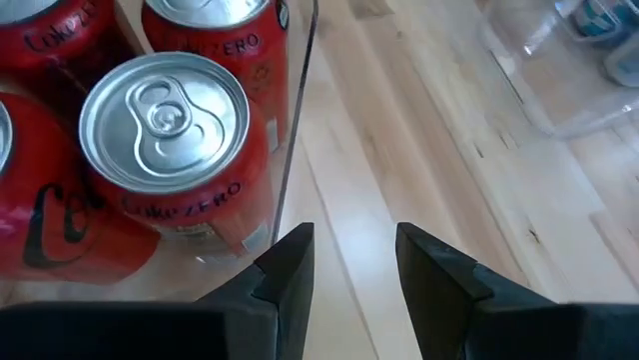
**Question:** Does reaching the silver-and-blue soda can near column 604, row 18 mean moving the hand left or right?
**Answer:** Right.

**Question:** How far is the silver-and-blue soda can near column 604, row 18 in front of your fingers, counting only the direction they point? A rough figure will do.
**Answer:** 25 cm.

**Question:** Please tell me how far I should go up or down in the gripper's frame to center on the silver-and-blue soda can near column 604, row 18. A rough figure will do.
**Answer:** 9 cm up.

